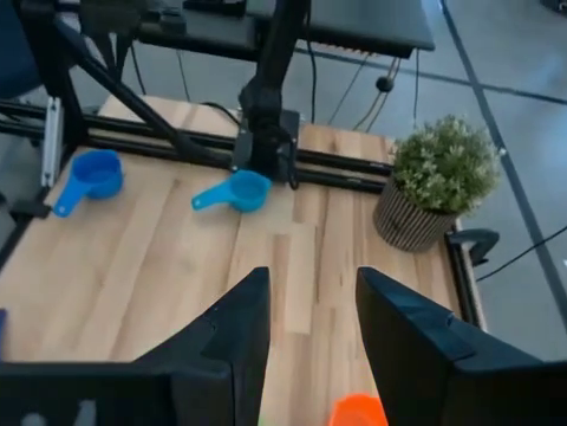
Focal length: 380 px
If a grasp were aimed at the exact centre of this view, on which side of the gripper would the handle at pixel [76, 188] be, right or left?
left
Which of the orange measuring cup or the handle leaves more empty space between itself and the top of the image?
the orange measuring cup
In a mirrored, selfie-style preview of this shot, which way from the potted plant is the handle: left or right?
right
